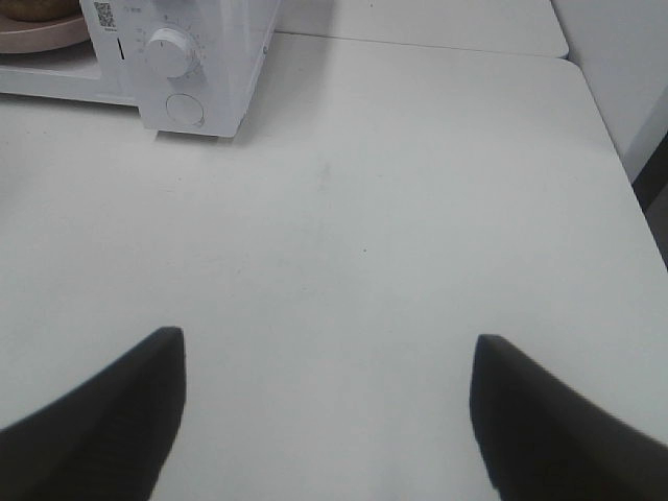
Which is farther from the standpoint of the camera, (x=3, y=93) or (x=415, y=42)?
(x=415, y=42)

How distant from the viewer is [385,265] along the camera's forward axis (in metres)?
0.431

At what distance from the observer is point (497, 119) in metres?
0.571

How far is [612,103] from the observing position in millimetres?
574

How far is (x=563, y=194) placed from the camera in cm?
49.9

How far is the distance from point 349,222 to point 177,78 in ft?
0.648

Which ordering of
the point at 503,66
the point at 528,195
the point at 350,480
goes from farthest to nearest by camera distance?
the point at 503,66, the point at 528,195, the point at 350,480

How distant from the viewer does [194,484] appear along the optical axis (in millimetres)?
317

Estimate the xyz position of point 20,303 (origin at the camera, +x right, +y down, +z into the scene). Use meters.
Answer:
(-0.236, 0.054, 0.396)

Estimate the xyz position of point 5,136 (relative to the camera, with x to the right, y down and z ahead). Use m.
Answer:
(-0.323, -0.094, 0.518)

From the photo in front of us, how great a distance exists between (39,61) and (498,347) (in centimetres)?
56.6

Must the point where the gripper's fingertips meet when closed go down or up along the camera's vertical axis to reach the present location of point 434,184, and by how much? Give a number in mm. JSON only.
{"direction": "up", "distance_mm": 77}

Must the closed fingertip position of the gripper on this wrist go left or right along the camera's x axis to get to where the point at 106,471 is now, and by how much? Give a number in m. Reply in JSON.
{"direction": "left", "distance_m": 0.033}

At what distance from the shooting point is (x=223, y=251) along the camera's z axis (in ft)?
1.428

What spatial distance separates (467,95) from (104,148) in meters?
0.392

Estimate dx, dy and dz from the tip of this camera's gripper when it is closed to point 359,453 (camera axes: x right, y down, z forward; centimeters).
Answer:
(1.5, 10.9, 21.1)

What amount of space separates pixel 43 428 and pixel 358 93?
1.821ft

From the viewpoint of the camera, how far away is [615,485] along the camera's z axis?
0.071 metres

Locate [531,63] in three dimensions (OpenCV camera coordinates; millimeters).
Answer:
(243, -208, 649)

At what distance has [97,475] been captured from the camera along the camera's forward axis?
72mm

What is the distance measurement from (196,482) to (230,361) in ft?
0.262

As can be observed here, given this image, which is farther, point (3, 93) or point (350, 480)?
point (3, 93)

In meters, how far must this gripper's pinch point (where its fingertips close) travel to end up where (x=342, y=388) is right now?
0.251

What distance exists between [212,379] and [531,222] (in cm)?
30.4

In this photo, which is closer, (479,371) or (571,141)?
(479,371)

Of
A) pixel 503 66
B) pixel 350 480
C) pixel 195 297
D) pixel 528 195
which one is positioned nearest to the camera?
pixel 350 480

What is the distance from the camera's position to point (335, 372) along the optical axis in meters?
0.367
